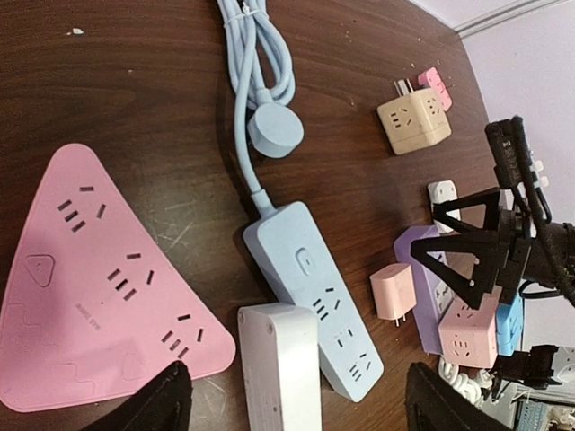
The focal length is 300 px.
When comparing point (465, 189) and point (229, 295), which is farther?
point (465, 189)

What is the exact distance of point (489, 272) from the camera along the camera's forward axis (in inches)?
7.83

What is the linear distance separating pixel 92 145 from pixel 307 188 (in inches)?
6.45

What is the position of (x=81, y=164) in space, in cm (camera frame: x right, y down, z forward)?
(-10.7, -3.0, 12.4)

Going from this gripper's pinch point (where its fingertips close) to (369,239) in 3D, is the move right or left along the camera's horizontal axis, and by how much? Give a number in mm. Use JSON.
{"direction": "right", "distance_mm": 70}

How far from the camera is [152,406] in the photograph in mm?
64

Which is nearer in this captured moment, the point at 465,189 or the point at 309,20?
the point at 309,20

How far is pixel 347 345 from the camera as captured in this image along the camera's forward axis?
0.717 ft

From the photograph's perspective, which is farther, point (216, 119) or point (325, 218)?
point (325, 218)

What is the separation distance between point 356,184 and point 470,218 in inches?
10.41

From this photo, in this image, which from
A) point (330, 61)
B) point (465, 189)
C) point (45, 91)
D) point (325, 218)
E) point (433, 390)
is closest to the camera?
point (433, 390)

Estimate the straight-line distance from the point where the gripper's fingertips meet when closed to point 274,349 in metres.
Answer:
0.072

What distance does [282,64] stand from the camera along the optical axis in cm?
19.3

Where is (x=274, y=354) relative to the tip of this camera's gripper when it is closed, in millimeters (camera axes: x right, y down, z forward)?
(-13, 21, 68)

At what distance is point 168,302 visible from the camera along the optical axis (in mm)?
144

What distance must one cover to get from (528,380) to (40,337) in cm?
70.6

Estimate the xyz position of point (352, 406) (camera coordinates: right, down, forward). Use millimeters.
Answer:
(56, 177, 254)

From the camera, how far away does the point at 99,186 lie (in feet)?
0.424

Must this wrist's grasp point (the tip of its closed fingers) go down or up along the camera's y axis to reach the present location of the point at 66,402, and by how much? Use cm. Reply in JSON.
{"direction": "down", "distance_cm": 2.9}

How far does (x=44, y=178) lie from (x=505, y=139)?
0.292m

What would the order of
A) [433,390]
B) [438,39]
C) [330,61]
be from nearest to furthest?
[433,390], [330,61], [438,39]

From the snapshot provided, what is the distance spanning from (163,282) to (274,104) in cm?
13.4

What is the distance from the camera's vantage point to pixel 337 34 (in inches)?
11.36

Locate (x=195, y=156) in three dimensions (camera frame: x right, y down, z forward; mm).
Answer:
(-67, -45, 192)

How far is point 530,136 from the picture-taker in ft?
1.777

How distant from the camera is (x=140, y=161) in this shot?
17.0 centimetres

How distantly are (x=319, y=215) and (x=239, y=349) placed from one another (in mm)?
123
